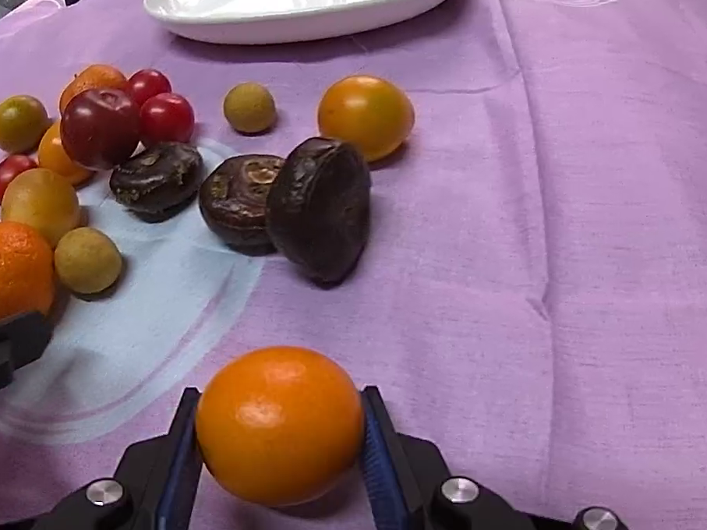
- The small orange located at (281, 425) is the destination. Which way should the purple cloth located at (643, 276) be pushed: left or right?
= left
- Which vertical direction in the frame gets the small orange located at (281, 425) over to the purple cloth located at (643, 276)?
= up
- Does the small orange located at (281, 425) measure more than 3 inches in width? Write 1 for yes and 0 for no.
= 0
